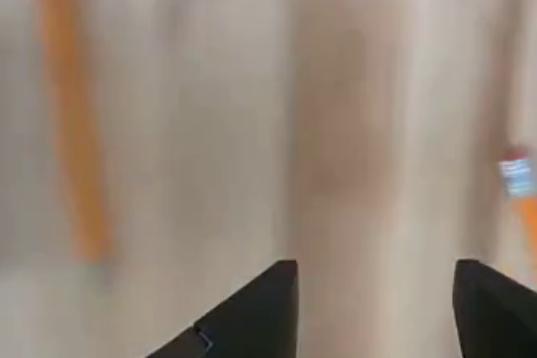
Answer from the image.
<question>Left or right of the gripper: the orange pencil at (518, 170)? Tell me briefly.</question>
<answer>To bring the tool in line with the orange pencil at (518, 170), nudge it right.</answer>
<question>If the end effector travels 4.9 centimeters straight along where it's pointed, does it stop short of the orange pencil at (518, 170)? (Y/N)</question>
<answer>Y</answer>
